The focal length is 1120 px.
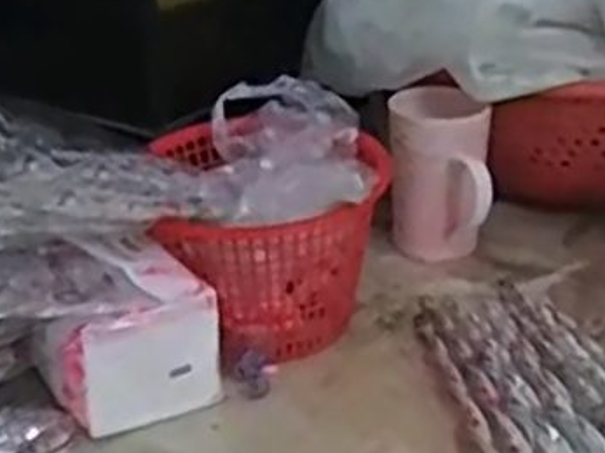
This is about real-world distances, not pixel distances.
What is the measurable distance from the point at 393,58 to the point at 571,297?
0.852 feet

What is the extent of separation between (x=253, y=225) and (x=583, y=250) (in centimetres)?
30.8

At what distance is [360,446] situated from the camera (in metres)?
0.703

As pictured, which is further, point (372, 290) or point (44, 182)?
point (372, 290)

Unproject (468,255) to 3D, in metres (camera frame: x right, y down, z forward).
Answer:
(0.135, 0.023, 0.930)

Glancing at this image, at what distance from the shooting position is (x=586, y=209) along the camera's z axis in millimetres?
978

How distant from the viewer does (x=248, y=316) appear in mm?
770

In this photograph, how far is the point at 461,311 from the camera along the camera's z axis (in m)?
0.828

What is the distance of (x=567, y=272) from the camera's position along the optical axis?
868mm

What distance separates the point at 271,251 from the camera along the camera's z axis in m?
0.728

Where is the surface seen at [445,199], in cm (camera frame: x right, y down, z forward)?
(11.3, -2.2, 89.5)

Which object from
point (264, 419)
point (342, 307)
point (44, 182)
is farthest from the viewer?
point (342, 307)

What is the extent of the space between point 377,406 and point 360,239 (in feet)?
0.362

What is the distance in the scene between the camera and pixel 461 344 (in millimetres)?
792

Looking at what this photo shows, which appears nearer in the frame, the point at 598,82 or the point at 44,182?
the point at 44,182

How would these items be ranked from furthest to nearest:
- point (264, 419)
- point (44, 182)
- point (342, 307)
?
point (342, 307)
point (264, 419)
point (44, 182)

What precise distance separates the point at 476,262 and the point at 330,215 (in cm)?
22.6

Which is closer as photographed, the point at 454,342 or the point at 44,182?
the point at 44,182

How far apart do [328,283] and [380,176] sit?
0.280 ft

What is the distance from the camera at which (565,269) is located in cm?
87.5

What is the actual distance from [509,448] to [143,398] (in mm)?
226

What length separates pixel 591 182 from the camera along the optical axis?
3.114ft

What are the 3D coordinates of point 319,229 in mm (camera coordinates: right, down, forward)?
(11, 1, 735)
